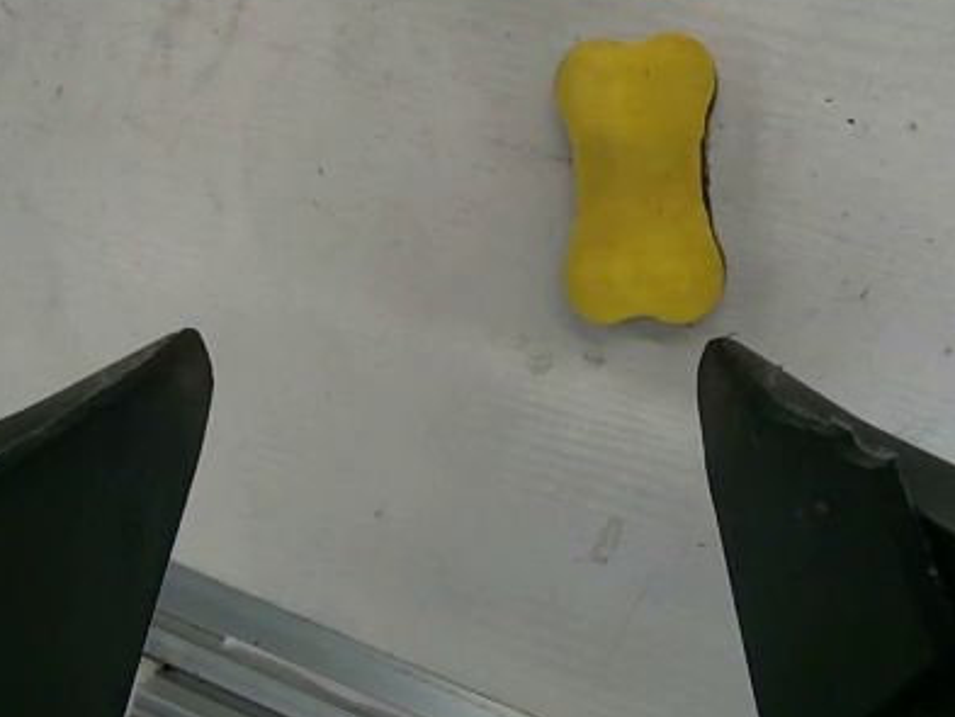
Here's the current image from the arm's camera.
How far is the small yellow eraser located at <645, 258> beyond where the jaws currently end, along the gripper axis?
Roughly 0.068 metres.
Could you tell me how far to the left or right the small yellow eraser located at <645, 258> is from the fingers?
0.044 metres right.
